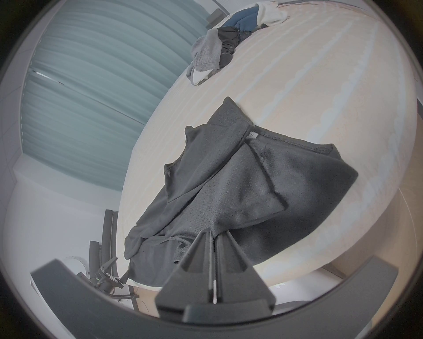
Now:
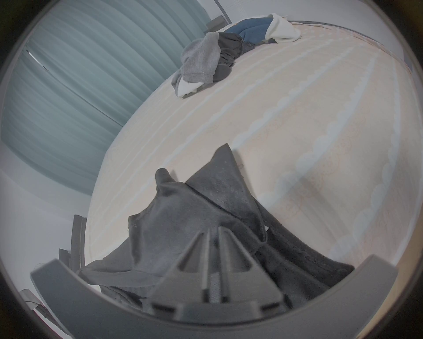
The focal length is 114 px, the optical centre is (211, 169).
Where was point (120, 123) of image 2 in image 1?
[142, 122]
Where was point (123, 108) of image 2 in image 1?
[144, 108]
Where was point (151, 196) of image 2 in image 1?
[182, 149]
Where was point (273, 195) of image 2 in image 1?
[260, 117]
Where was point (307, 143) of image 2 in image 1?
[280, 85]
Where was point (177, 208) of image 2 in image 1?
[201, 141]
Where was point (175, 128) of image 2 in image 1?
[195, 105]
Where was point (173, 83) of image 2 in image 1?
[188, 75]
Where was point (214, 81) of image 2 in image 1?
[220, 67]
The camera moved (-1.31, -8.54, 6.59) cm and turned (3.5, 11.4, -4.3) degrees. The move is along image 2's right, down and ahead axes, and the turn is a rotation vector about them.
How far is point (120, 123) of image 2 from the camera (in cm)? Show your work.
Same point in image 1: (142, 122)
Lens distortion: too large to triangulate
Estimated depth ≈ 121.7 cm
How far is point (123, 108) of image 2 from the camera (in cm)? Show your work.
Same point in image 1: (144, 108)
Lens distortion: too large to triangulate
Estimated depth ≈ 111.3 cm
